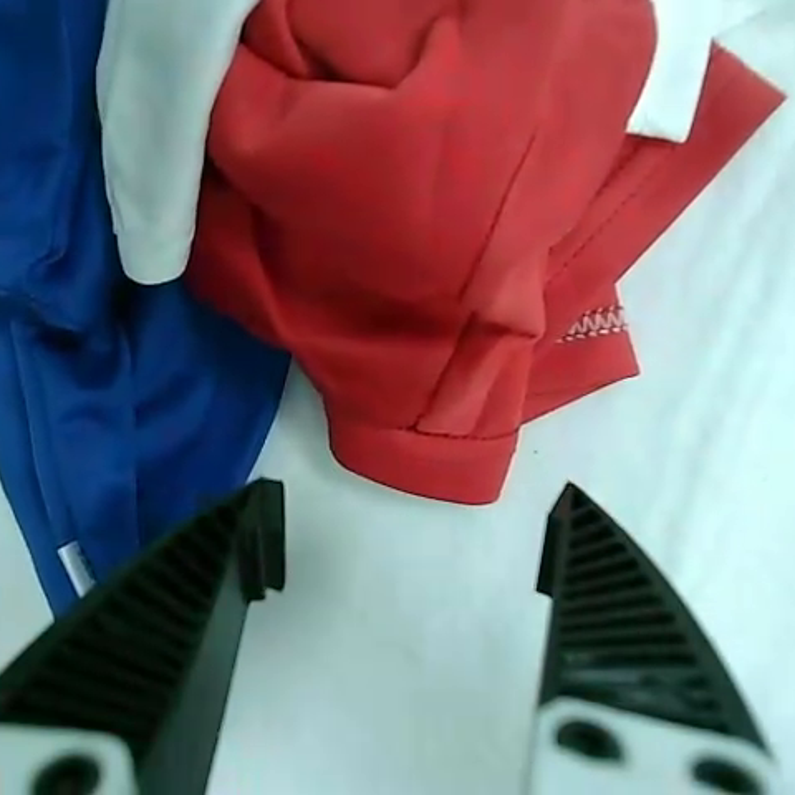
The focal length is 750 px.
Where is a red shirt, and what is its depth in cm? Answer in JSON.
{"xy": [436, 217], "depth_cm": 12.7}
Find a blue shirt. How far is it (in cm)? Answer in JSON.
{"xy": [40, 282], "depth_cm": 19.6}
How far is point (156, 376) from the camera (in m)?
0.216
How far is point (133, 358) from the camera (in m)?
0.214
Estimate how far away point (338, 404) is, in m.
0.179
